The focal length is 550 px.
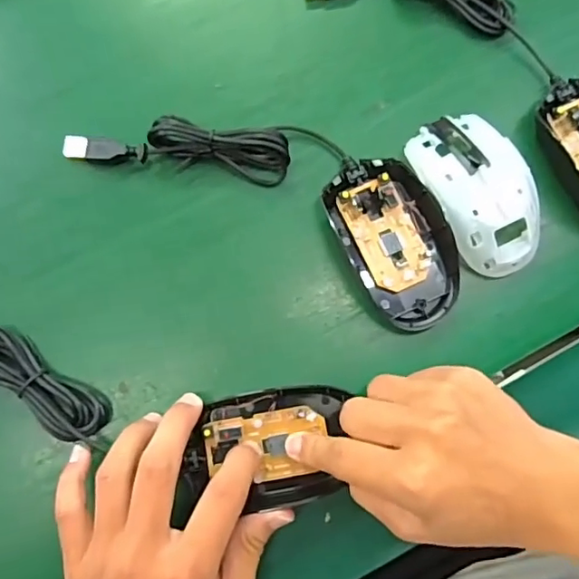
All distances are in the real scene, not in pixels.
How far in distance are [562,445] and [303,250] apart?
17.8 cm

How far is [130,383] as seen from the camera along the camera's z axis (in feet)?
1.042

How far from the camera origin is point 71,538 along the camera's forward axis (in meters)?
0.269

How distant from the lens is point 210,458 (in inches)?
12.00

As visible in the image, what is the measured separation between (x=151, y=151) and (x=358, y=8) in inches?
6.58

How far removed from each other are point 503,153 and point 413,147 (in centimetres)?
5.3

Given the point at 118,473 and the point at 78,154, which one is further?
the point at 78,154

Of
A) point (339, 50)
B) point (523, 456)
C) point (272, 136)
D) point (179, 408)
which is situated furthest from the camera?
point (339, 50)

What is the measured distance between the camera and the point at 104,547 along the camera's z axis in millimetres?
261

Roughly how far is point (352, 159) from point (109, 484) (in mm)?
225

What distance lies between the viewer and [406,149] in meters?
0.339

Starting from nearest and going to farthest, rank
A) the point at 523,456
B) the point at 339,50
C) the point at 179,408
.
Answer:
the point at 523,456 < the point at 179,408 < the point at 339,50

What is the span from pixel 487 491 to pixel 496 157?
0.618 feet

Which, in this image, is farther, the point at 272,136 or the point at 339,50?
the point at 339,50

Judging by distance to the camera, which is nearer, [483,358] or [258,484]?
[258,484]

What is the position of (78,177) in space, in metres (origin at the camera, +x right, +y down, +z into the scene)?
(-0.128, -0.068, 0.336)

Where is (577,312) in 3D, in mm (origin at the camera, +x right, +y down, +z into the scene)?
(179, 14, 341)

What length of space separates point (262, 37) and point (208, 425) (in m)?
0.246

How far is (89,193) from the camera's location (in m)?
0.337

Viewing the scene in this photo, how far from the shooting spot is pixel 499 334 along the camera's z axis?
1.094ft

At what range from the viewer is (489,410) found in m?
0.265

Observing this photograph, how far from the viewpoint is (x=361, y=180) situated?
13.17 inches

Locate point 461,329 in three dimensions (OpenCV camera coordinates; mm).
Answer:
(105, 24, 336)
